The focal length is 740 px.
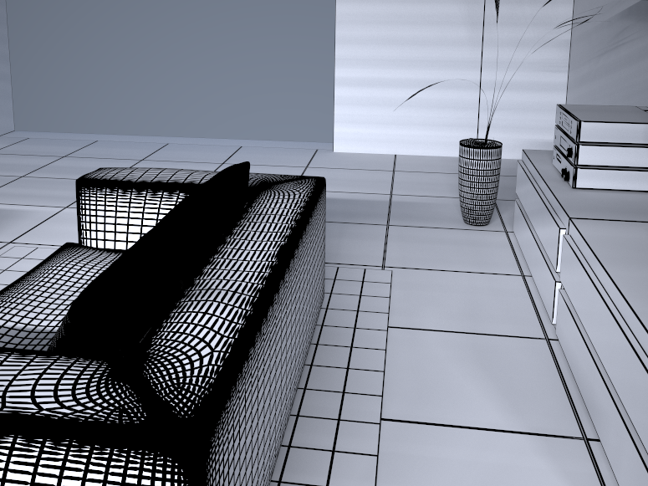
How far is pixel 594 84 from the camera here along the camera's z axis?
4.50 m

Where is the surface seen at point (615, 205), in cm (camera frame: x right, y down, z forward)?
(106, -14, 275)

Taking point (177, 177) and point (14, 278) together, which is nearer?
point (177, 177)

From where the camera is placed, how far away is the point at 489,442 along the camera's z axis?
215 centimetres

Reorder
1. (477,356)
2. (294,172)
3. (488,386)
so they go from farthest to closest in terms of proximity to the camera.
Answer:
(294,172)
(477,356)
(488,386)

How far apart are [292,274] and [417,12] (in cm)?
374

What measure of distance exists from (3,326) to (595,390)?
1.63m

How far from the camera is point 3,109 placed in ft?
19.8

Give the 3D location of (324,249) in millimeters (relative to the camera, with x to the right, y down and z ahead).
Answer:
(-1, 22, 2721)

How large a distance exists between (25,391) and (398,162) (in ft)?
13.9

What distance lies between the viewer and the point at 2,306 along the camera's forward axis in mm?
2134

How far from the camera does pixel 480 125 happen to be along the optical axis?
17.8ft

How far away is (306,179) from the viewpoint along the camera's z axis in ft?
8.66

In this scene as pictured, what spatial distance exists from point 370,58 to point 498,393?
3467mm

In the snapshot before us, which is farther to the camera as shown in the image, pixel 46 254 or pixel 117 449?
pixel 46 254

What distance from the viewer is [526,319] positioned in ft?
9.48

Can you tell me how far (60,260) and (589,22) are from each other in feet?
11.9

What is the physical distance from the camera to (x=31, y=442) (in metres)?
1.20

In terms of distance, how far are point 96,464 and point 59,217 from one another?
2.99 meters

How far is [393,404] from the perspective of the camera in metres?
2.31

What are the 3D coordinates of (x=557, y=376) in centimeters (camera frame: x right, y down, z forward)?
(75, 42, 250)

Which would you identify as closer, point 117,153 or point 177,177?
point 177,177

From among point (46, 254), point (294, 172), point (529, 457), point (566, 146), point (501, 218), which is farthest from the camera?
point (294, 172)
